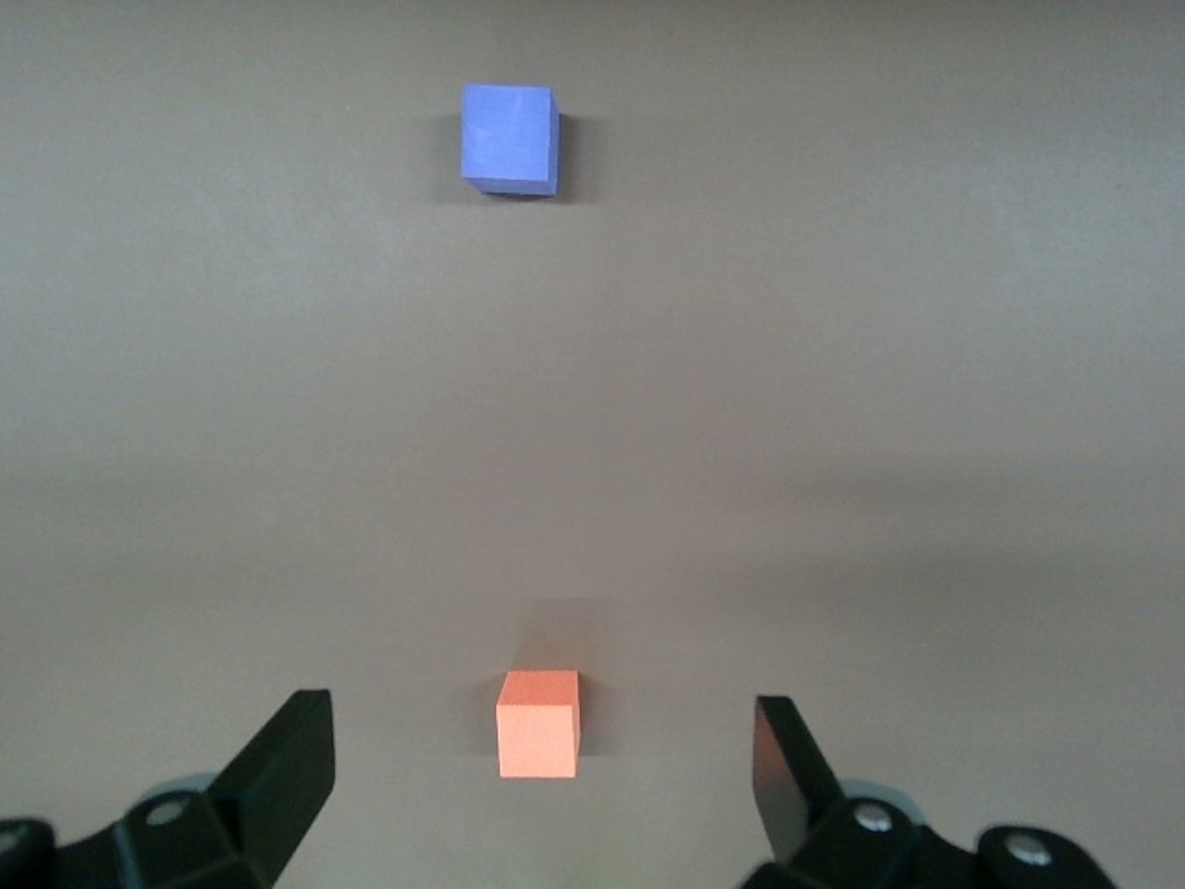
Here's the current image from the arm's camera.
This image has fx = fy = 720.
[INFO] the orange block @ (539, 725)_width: 7 centimetres
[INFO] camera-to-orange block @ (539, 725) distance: 56 centimetres
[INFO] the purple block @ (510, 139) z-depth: 48 centimetres
